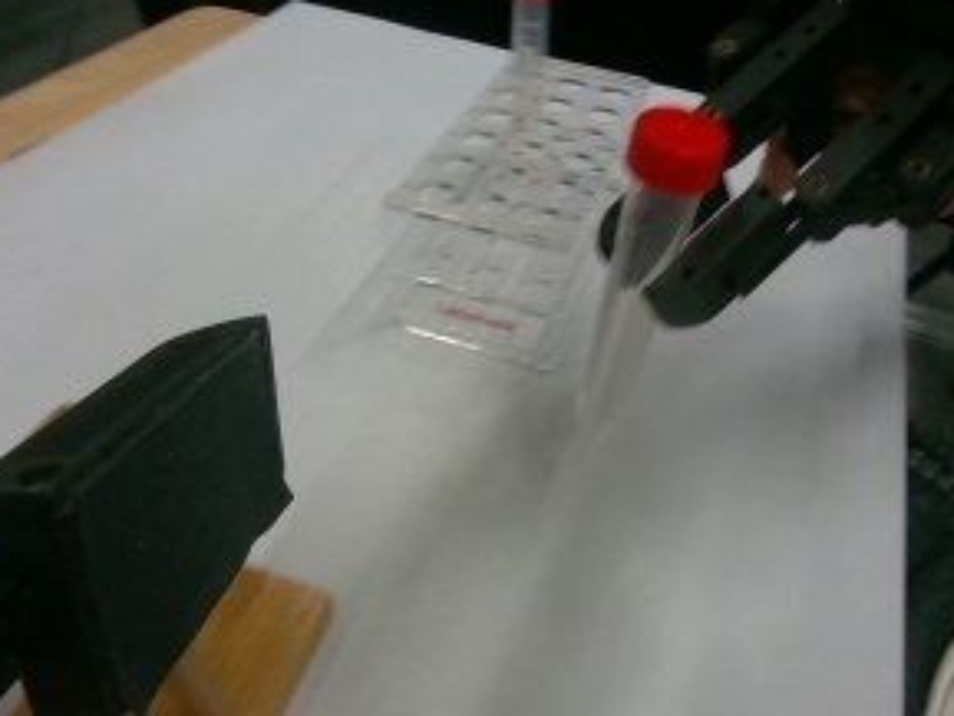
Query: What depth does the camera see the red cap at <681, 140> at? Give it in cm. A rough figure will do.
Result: 15 cm
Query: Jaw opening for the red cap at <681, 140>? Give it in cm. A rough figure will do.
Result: 2 cm
